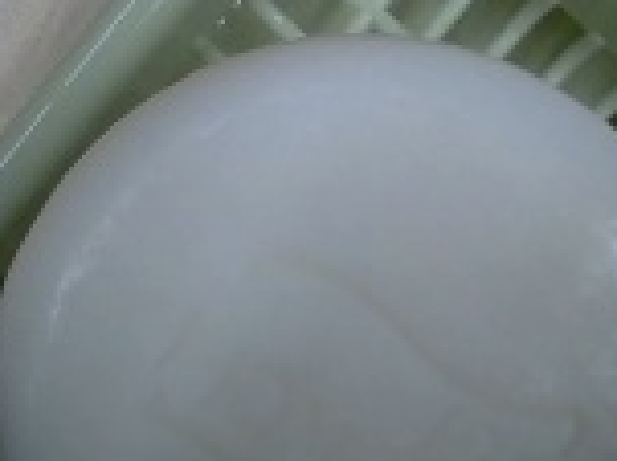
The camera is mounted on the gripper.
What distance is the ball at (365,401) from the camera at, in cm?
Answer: 7.0 centimeters
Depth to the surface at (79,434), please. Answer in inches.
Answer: 2.8 inches
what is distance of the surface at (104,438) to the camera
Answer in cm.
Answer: 7.0 centimeters
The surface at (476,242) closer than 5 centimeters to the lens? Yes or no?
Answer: no
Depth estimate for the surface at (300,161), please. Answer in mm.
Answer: 70 millimeters
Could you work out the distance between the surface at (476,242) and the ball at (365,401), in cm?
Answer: 1.5 centimeters
